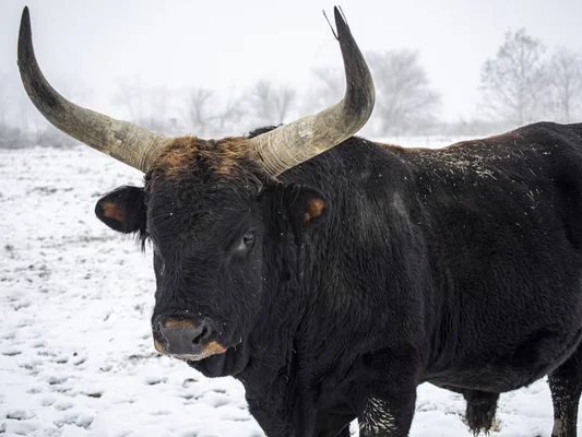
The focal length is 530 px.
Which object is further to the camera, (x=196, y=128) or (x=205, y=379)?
(x=196, y=128)

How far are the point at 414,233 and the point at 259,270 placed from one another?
1.24 meters

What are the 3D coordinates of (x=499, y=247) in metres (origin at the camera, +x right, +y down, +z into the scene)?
(1.63, 0.23, 4.15)

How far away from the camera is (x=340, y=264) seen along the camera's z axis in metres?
3.62

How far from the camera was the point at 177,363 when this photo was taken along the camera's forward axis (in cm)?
701

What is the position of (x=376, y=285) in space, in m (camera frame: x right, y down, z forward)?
(0.57, 0.45, 3.56)

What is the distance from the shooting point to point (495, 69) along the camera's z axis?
51886mm

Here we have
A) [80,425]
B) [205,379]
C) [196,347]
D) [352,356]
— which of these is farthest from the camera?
[205,379]

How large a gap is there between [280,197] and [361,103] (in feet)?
2.82

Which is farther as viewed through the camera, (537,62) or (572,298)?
(537,62)

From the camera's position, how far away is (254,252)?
326 cm

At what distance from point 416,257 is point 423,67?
73718 millimetres

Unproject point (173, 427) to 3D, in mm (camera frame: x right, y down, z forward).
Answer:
(-1197, 2123, 5396)

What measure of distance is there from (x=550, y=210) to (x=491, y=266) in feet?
3.12

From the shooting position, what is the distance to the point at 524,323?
4174mm

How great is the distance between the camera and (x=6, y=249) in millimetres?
12108

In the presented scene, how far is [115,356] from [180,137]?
4.56 meters

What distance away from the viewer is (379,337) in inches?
136

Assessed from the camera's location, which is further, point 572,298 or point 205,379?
point 205,379

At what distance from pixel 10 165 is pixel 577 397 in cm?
2381

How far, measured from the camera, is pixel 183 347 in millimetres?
2770

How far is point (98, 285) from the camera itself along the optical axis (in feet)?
33.1

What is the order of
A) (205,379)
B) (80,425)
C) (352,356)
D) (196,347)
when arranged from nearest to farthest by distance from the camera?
(196,347), (352,356), (80,425), (205,379)
